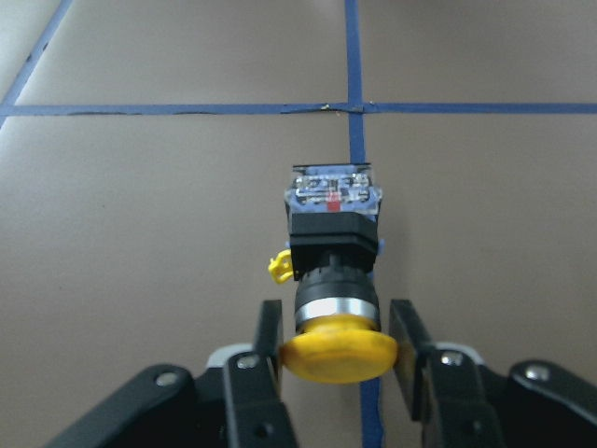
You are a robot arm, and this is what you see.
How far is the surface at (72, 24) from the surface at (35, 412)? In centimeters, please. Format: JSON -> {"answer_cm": 31.6}
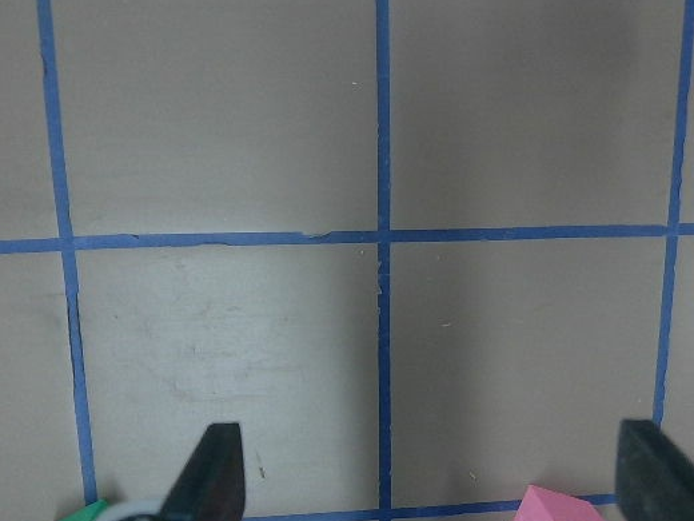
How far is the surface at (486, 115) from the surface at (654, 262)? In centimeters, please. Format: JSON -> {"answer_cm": 18.5}
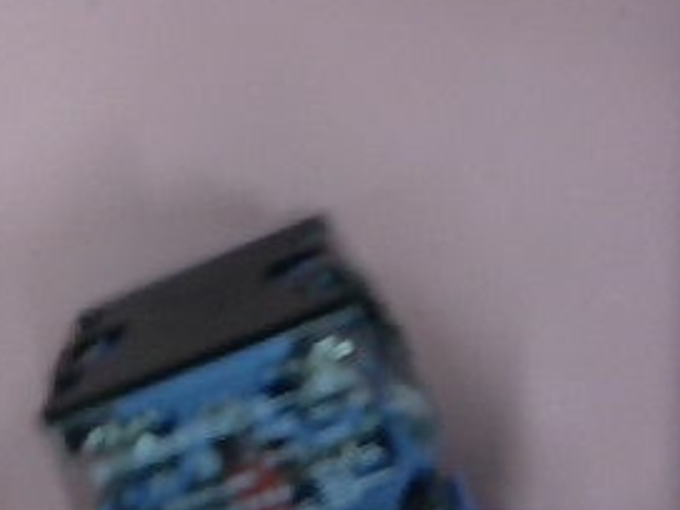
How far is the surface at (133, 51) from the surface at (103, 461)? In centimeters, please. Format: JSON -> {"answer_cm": 4.4}
